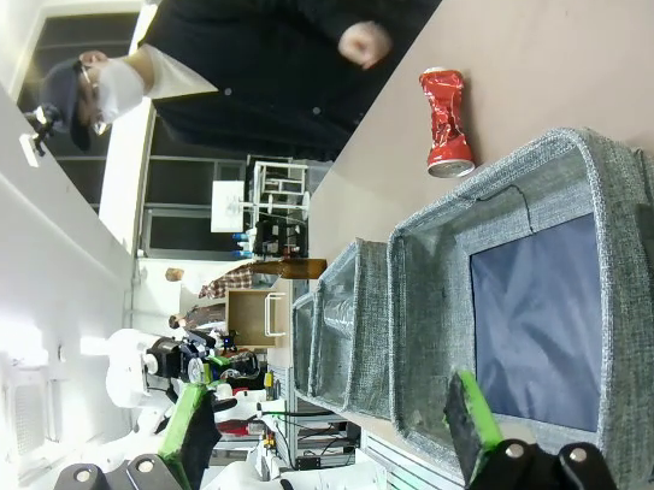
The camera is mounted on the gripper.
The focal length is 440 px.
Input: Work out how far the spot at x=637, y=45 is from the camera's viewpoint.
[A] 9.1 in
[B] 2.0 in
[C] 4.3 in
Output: [A] 9.1 in
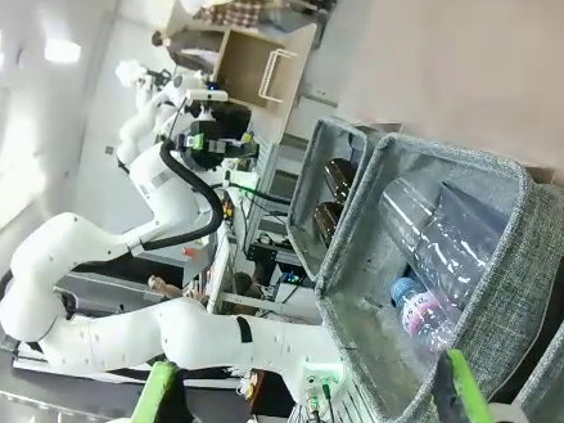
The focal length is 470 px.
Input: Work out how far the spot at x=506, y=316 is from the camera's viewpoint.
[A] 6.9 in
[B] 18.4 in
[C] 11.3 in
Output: [C] 11.3 in
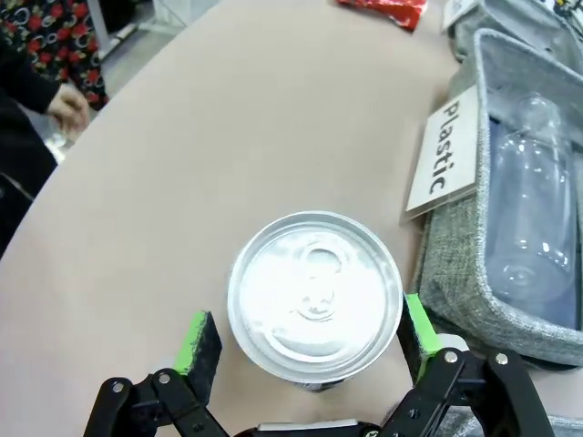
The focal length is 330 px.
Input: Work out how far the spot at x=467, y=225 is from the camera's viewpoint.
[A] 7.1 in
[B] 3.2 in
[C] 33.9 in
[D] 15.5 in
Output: [A] 7.1 in
